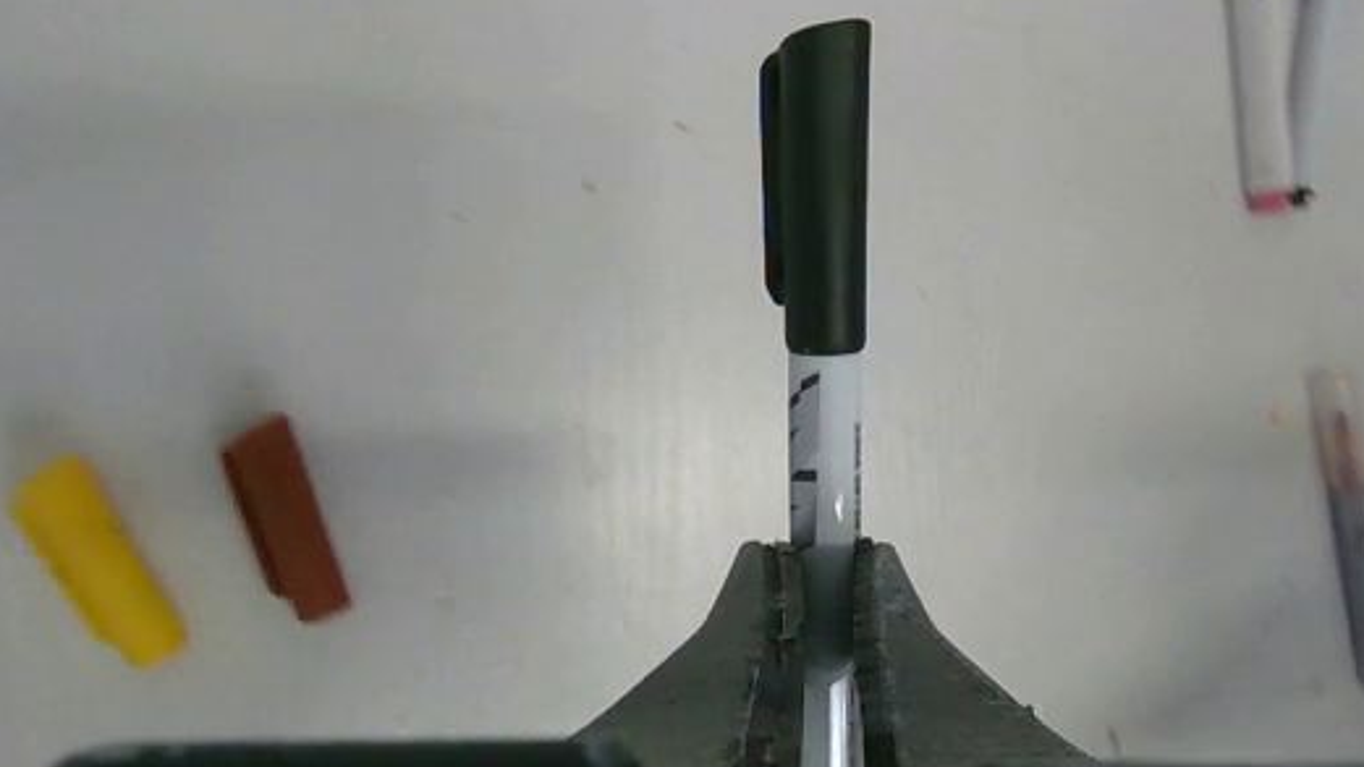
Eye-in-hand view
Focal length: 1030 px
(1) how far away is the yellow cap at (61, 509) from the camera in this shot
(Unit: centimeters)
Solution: Approximately 19 cm.
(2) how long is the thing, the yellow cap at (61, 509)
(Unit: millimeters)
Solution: Approximately 40 mm.
